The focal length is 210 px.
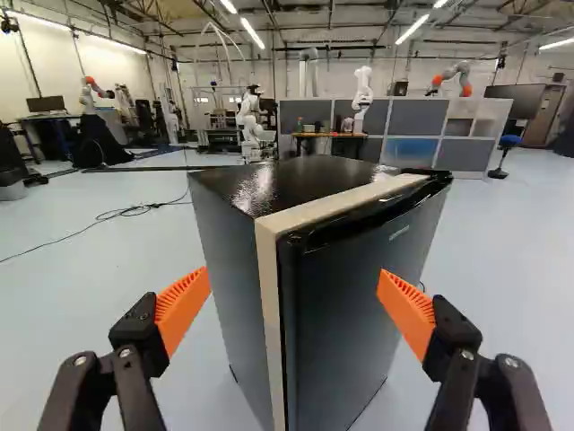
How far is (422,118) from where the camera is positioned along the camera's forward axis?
3333 millimetres

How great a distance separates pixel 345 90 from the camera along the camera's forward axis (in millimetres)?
7650

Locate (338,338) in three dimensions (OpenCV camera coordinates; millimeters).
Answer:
(77, 207, 386)

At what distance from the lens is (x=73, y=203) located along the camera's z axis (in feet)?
8.688

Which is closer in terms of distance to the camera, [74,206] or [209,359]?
[209,359]

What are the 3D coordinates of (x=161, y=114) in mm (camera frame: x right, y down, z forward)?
(-4971, -4065, 7915)

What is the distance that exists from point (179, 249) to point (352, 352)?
1.641m

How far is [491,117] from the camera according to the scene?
3224mm

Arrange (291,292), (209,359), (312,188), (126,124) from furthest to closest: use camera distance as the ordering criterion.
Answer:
(126,124) > (209,359) > (312,188) > (291,292)

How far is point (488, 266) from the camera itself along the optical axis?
60.20 inches

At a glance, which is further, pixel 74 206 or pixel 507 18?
pixel 507 18

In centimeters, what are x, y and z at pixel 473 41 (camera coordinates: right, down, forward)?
(575.8, -590.4, 669.4)

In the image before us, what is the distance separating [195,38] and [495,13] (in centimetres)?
967.7

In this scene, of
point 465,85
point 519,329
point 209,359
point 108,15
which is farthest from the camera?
point 108,15

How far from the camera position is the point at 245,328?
0.495 meters

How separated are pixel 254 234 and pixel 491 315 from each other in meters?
1.479

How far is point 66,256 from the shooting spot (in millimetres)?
1615

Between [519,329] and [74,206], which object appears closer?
[519,329]

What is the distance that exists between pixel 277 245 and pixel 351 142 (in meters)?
3.590

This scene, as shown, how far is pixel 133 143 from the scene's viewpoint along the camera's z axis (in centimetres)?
739.3

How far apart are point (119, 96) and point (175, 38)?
3013 mm

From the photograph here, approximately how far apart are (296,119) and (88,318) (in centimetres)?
328.2

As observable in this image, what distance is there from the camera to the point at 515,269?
149.5 cm
